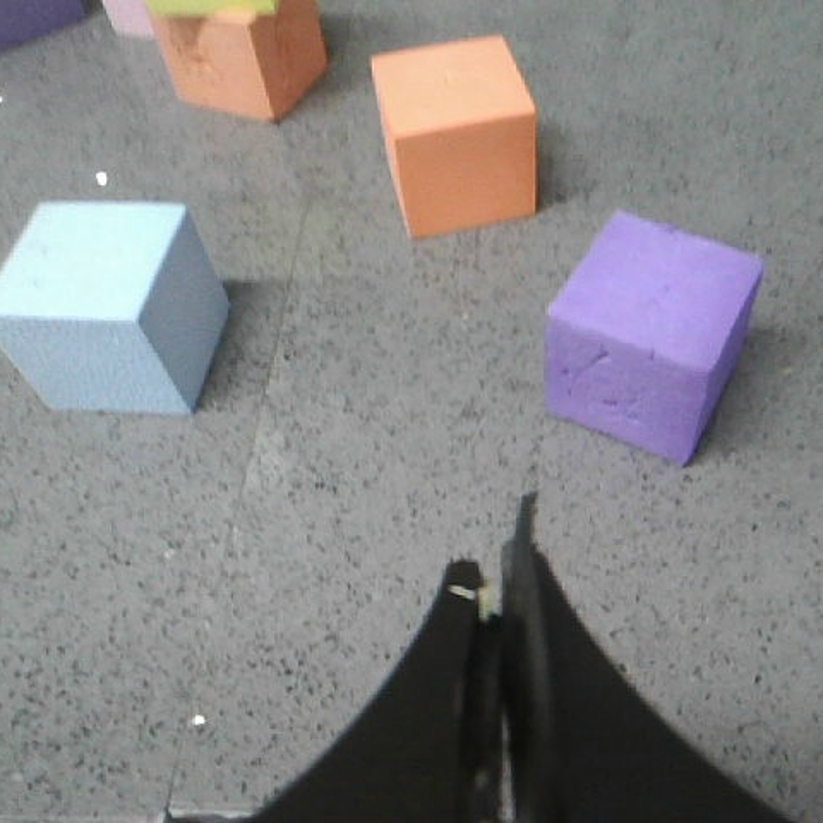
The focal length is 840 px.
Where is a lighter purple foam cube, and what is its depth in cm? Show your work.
Location: (647, 326)
Endpoints: (604, 432), (683, 232)
Apparent span = √((683 − 604)² + (432 − 232)²) = 215 px
Physical span ≈ 7.8 cm
Depth = focal length × physical span ÷ apparent span = 840 × 7.8 ÷ 215 = 30.5 cm
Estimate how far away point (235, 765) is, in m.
0.26
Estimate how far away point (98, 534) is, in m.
0.31
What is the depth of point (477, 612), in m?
0.10
